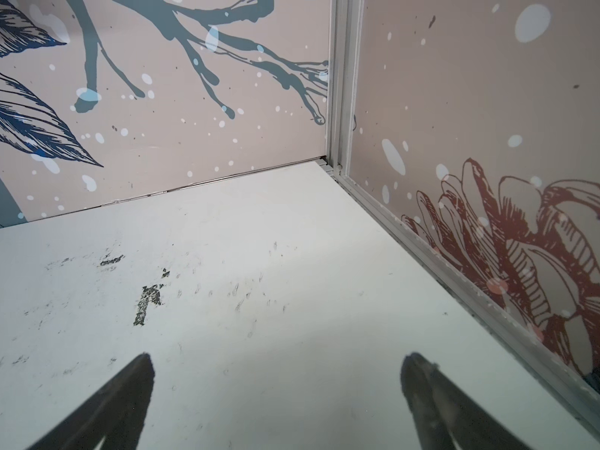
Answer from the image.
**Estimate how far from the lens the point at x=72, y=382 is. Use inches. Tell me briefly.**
7.4 inches.

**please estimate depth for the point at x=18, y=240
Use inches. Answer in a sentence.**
The depth is 12.7 inches.

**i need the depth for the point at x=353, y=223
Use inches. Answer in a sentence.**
The depth is 13.3 inches.

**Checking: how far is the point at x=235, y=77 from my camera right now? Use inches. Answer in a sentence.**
I'd estimate 16.0 inches.

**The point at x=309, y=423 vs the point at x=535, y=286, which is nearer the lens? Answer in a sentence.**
That would be the point at x=309, y=423.

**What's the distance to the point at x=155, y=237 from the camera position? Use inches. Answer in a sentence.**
That's 12.7 inches.

